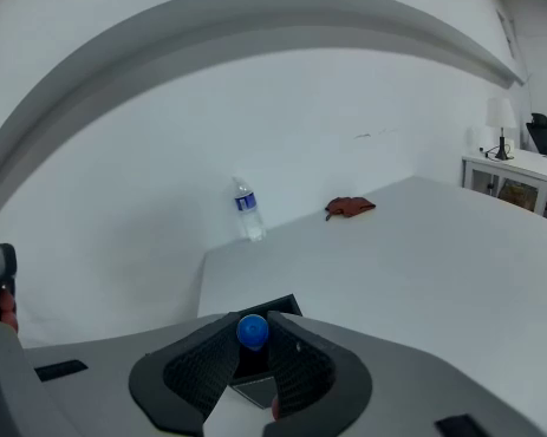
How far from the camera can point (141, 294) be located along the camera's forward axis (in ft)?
1.944

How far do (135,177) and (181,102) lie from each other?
268 mm

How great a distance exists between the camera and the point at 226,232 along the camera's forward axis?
595 millimetres

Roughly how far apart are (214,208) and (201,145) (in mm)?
199

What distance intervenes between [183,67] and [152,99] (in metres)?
0.127

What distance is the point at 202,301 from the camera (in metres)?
0.384

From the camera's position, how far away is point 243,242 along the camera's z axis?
59.3 cm

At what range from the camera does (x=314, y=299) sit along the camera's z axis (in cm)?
33.9

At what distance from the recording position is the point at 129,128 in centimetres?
39.2

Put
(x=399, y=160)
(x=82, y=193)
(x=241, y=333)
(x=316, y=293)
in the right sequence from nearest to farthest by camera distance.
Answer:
1. (x=241, y=333)
2. (x=316, y=293)
3. (x=82, y=193)
4. (x=399, y=160)

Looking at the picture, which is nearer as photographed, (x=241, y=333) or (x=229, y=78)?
(x=241, y=333)

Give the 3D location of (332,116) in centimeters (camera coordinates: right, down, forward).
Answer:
(20.1, -33.6, 54.6)

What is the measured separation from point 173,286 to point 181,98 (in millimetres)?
670

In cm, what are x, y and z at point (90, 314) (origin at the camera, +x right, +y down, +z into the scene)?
(-92.2, 49.5, 55.5)

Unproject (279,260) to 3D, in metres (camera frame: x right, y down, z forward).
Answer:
(0.017, 0.112, 0.471)

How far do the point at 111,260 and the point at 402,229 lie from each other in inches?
38.68

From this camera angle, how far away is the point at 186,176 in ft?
1.621

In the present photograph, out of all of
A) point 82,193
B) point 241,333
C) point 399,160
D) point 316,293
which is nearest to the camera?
point 241,333

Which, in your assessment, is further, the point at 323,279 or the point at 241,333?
the point at 323,279

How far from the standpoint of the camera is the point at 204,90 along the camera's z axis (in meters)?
0.422

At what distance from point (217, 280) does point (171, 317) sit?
48.5 centimetres

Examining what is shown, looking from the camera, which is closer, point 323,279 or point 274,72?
point 323,279

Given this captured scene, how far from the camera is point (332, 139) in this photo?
575 millimetres
